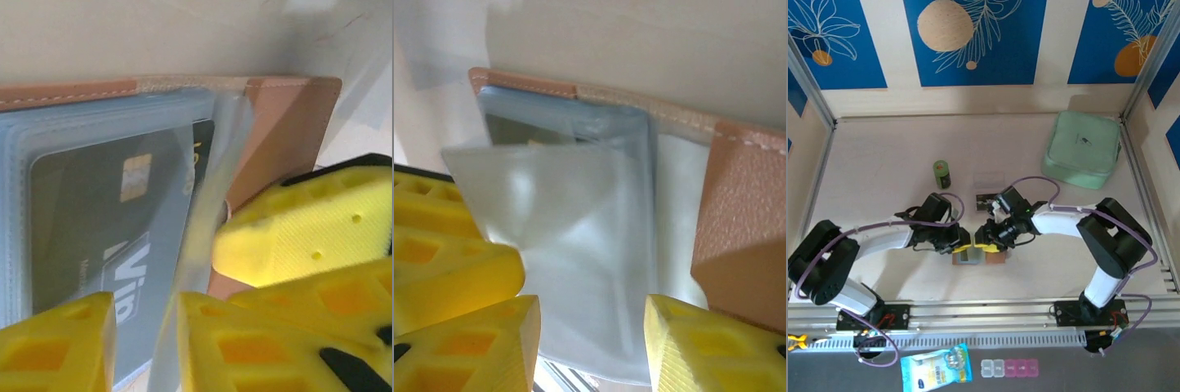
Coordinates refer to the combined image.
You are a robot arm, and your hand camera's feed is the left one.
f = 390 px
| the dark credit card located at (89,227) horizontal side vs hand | left |
